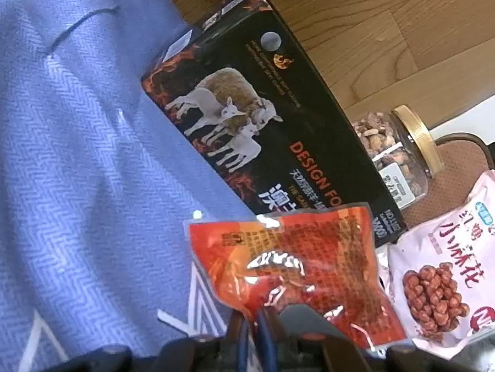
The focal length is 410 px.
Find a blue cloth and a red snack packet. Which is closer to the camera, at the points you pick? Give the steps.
Blue cloth: pixel (2, 188), depth: about 10.1 cm
Red snack packet: pixel (317, 260), depth: about 17.4 cm
Compare the depths: 10.1 < 17.4
Closer: blue cloth
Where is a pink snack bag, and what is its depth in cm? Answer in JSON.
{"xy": [463, 273], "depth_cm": 50.8}
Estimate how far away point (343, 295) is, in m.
0.17
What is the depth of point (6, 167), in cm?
10.6
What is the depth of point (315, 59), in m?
0.42
